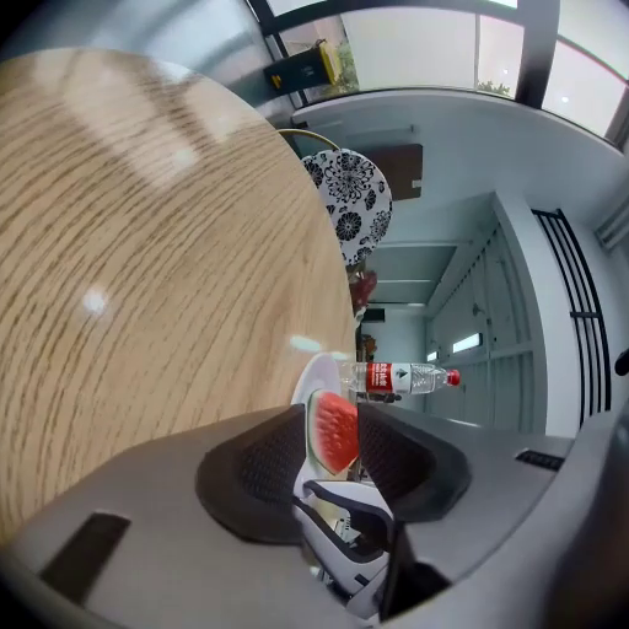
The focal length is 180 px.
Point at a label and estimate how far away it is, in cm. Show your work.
Pixel: (383, 376)
Endpoints: (366, 377), (409, 379)
Apparent size = √((409 − 366)² + (379 − 377)²) = 43 px
Physical size ≈ 8.1 cm
Distance from the camera = focal length × physical size ÷ apparent size = 180 × 8.1 ÷ 43 = 33.9 cm
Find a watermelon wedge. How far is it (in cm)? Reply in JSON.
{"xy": [332, 418], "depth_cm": 15.5}
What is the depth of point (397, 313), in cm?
446.0
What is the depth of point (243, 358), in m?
0.09
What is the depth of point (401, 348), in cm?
419.8
